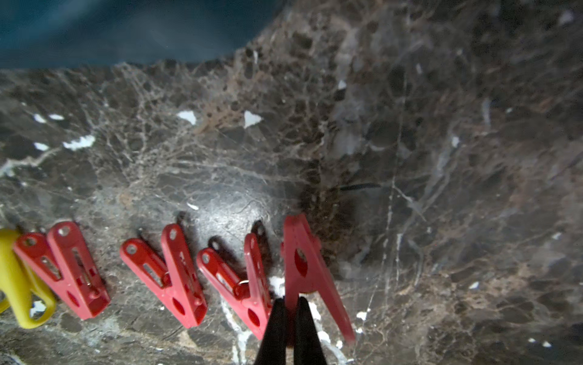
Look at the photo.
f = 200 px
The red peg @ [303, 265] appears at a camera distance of 84 mm.
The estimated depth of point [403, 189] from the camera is 90 mm.
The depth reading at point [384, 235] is 98 mm.
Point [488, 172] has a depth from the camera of 84 mm.
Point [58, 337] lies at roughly 149 mm from the camera.
